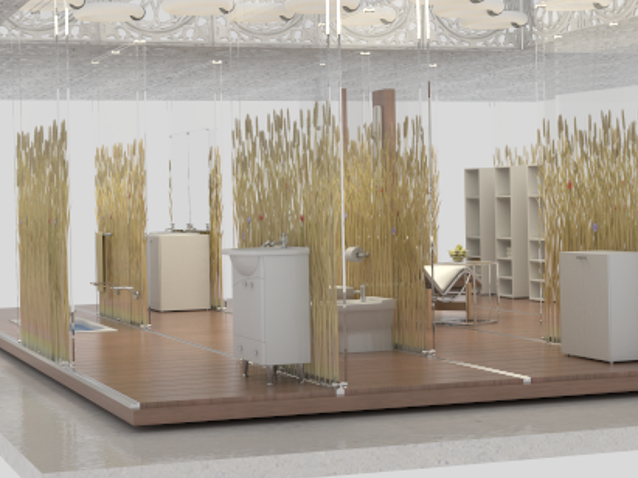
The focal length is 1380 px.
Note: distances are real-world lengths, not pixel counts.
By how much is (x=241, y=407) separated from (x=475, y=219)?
352 inches

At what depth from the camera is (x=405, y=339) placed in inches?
399

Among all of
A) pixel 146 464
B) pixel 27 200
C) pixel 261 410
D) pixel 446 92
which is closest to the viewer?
pixel 146 464

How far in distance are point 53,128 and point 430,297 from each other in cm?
293

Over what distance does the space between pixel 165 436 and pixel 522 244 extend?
28.1 ft

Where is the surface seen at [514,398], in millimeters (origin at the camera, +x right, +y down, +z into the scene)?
(1191, 974, 8582)

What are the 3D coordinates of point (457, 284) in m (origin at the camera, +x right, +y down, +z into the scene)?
(1.31, 0.44, 13.30)

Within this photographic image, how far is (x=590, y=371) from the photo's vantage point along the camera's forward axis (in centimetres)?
894

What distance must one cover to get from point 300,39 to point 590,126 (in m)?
2.64

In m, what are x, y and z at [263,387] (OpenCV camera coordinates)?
(-0.34, 0.90, 8.34)

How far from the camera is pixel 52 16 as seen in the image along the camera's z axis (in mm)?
9445

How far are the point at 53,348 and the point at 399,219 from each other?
2.68m

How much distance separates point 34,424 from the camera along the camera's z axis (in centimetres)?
804

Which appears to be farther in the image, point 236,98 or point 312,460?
point 236,98

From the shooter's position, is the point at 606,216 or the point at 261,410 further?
the point at 606,216

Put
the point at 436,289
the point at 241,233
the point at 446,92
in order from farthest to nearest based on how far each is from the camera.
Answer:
the point at 446,92 > the point at 436,289 > the point at 241,233

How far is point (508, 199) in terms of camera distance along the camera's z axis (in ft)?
51.9

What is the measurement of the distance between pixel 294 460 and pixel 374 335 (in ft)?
10.9

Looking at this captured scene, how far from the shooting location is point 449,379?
28.3ft

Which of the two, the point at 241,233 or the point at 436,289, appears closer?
the point at 241,233

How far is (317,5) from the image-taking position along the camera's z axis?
824 cm

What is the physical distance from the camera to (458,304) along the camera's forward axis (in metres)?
12.9

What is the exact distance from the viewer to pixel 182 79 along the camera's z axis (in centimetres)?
1524
